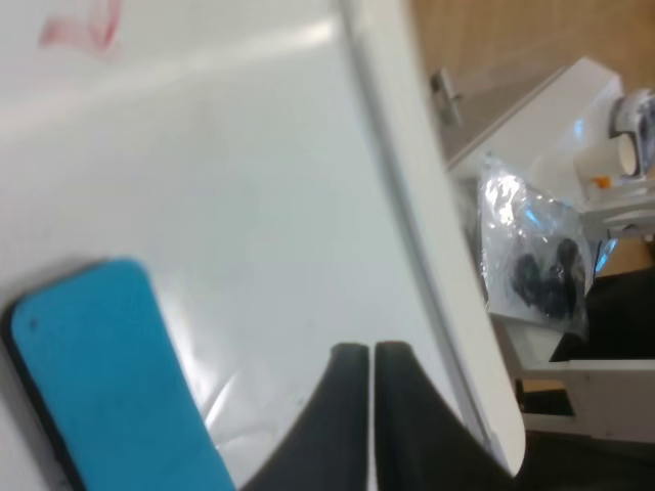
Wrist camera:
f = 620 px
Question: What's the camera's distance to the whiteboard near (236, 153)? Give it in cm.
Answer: roughly 31.5 centimetres

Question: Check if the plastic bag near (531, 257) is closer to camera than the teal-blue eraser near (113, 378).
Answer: no

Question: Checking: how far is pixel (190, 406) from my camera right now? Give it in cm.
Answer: roughly 26.5 centimetres

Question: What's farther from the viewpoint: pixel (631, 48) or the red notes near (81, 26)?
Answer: pixel (631, 48)

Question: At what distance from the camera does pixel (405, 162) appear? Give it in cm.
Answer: roughly 42.7 centimetres

